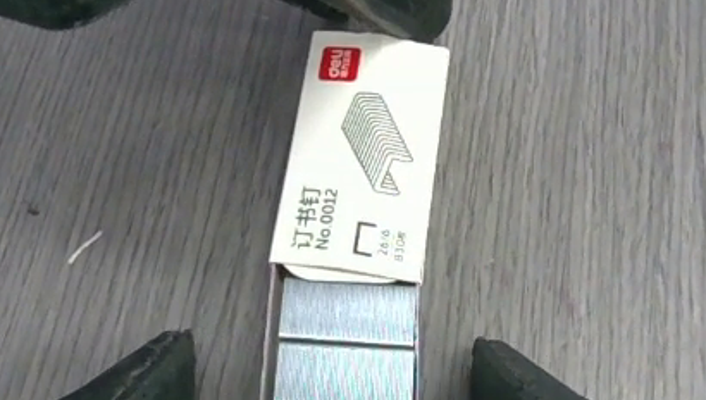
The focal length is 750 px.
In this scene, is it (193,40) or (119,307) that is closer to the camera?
(119,307)

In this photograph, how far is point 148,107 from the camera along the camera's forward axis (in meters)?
0.180

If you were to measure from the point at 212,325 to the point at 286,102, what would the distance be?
0.187 feet

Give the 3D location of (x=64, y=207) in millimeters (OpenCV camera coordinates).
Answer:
(-66, 2, 169)

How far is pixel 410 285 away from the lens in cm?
14.5

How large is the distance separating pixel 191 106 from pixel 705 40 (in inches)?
4.98

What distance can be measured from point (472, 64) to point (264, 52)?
5.1 cm

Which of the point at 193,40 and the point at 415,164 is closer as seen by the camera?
the point at 415,164

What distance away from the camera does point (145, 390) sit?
0.355 feet

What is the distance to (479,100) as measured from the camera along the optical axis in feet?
0.591

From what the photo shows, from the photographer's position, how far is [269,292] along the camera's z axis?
160mm

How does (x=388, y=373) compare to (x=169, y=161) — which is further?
(x=169, y=161)

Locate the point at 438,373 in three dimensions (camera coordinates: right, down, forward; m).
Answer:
(0.017, 0.036, 0.152)

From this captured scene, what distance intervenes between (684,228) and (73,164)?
14.0 cm

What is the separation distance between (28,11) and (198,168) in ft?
0.324

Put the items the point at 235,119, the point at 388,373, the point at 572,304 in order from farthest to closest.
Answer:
1. the point at 235,119
2. the point at 572,304
3. the point at 388,373

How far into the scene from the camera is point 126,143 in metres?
0.176

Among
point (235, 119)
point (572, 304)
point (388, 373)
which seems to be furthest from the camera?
point (235, 119)

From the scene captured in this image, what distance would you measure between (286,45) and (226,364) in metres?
0.081

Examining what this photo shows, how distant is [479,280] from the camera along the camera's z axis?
161 millimetres

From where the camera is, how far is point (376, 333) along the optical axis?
0.462 ft

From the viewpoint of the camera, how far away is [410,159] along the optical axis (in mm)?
153

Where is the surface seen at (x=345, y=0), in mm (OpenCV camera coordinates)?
(-2, -37, 142)
